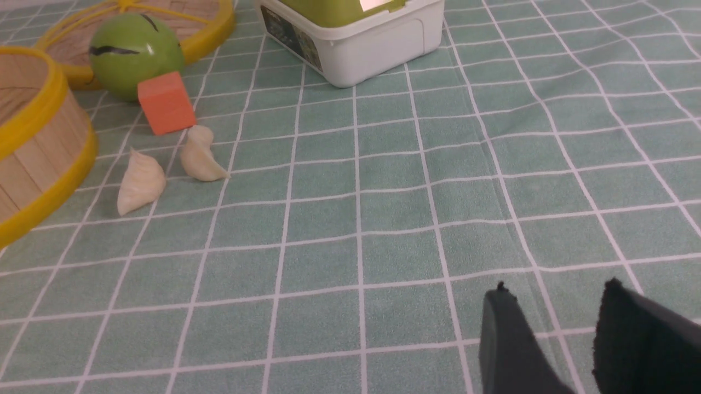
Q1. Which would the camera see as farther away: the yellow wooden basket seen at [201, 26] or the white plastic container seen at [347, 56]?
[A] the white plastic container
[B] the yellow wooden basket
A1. B

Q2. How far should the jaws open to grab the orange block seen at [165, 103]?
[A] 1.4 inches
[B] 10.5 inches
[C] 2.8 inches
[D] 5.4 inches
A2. A

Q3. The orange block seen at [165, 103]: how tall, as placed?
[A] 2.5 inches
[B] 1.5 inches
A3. B

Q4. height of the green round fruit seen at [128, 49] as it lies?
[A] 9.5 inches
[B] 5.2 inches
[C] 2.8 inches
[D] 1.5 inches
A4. C

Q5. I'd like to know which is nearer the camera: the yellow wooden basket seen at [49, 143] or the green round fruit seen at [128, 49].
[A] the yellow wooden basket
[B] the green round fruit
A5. A

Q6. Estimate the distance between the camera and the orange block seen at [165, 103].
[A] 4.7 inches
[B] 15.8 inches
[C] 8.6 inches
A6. B

